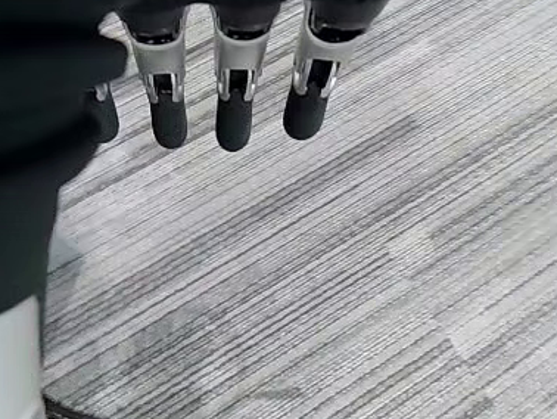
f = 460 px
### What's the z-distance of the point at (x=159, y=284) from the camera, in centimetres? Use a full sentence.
The depth of the point at (x=159, y=284) is 46.2cm.

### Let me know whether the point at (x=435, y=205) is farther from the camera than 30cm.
Yes.

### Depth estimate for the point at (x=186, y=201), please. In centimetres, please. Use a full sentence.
From the viewpoint of this photo, the point at (x=186, y=201) is 49.5cm away.

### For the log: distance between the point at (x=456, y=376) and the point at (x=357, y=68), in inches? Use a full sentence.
The direct distance between the point at (x=456, y=376) and the point at (x=357, y=68) works out to 14.0in.

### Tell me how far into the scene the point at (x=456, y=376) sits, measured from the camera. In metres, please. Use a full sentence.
In camera coordinates, the point at (x=456, y=376) has a depth of 0.492m.

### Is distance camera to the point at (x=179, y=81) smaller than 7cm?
No.

